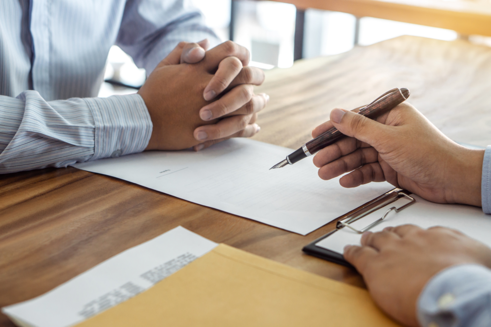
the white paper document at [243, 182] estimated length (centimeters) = 30.5
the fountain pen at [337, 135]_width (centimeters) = 1.2
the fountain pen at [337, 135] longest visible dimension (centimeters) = 14.8
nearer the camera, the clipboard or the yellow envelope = yellow envelope
